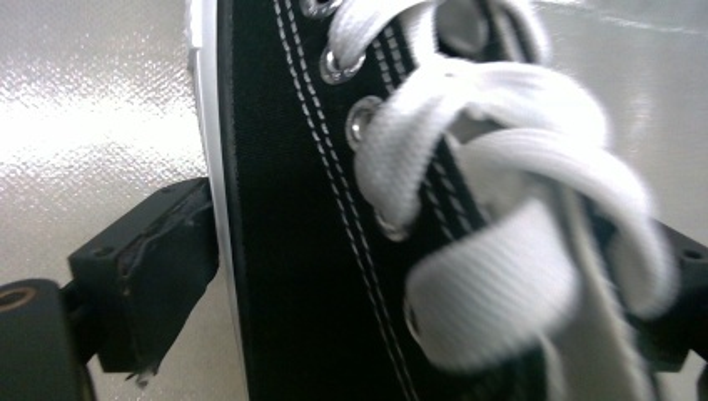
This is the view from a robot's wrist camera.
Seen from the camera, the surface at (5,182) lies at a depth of 22.0 centimetres.
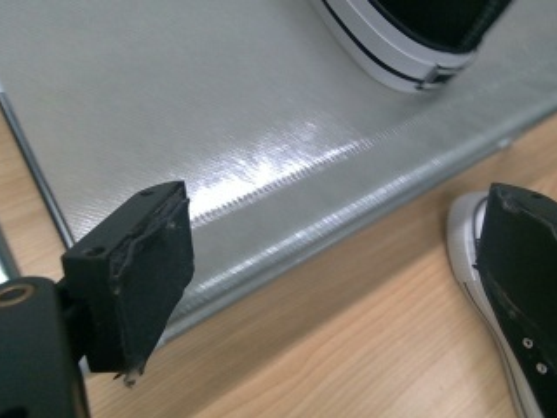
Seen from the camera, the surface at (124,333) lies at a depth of 7.6 centimetres.
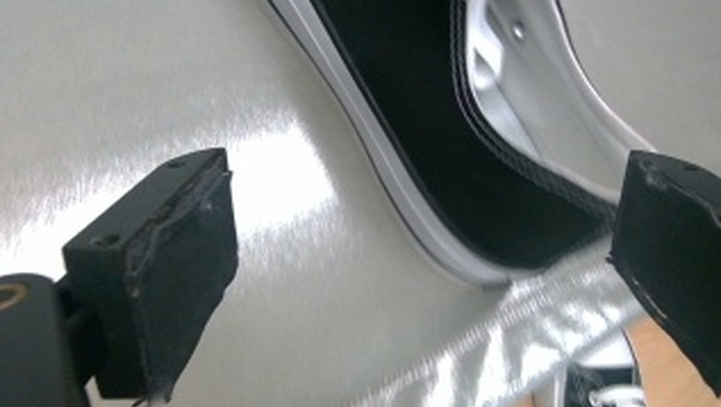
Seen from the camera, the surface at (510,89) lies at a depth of 37.1 centimetres.
